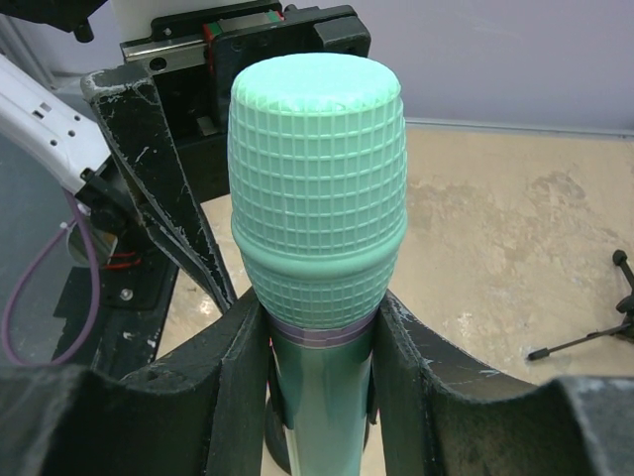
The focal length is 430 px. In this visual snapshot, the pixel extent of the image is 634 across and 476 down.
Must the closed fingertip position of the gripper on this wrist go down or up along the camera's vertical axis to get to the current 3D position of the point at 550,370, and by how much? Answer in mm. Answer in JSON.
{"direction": "down", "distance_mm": 119}

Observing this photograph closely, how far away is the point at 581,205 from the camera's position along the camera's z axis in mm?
582

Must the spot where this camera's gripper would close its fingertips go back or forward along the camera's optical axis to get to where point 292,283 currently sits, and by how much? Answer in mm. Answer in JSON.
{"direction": "back", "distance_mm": 46}

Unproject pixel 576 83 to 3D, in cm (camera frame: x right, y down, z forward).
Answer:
(39.4, -23.4, 64.2)

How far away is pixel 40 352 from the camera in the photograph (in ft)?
1.58

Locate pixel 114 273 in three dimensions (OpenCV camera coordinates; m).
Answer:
(-0.246, 0.043, 0.525)

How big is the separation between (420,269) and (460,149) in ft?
0.71

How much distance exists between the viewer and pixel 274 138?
0.08m

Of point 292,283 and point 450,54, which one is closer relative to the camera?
point 292,283

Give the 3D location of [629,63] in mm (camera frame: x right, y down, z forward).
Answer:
(452, -251, 608)

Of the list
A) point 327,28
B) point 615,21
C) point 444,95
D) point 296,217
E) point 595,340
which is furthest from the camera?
point 444,95

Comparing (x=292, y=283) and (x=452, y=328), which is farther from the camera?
(x=452, y=328)

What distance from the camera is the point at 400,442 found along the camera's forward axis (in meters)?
0.09

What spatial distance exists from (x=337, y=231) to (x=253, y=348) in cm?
3.0

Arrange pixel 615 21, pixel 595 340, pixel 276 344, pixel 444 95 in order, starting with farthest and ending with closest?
1. pixel 444 95
2. pixel 615 21
3. pixel 595 340
4. pixel 276 344

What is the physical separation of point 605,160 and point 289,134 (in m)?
0.70

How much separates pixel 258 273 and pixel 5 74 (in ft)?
1.36

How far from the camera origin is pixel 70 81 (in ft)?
2.35

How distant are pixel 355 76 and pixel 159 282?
483mm

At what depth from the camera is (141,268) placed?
0.53 m

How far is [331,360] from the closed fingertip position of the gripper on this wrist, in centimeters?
2.6

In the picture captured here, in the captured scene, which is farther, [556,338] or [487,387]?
[556,338]

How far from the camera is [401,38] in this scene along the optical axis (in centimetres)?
61.0

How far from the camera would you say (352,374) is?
131 mm

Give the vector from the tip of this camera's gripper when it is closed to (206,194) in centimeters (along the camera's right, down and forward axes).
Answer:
(-5.9, -5.1, 7.7)

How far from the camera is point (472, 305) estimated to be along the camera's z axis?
0.51 meters
